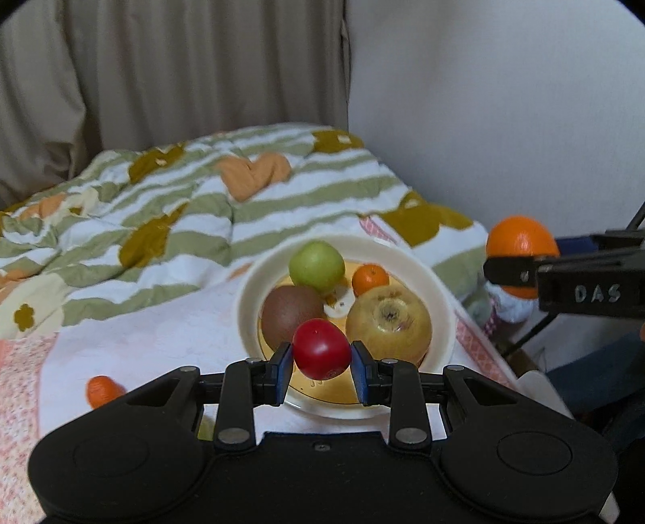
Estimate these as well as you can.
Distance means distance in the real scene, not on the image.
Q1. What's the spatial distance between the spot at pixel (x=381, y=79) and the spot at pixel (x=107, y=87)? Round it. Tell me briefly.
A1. 1.07 m

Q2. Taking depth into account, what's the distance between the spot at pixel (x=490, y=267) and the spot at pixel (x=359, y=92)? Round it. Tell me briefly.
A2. Close to 1.19 m.

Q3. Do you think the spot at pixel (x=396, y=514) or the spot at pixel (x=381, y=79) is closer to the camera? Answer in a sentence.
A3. The nearer one is the spot at pixel (x=396, y=514).

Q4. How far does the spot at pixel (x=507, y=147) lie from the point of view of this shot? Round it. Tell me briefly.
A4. 0.60 m.

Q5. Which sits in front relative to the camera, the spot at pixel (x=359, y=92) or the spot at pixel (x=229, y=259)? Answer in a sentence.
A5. The spot at pixel (x=229, y=259) is closer.

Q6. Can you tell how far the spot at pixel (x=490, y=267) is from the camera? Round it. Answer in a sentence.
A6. The spot at pixel (x=490, y=267) sits about 0.16 m away.

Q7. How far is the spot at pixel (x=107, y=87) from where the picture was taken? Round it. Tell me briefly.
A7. Roughly 0.76 m from the viewpoint.

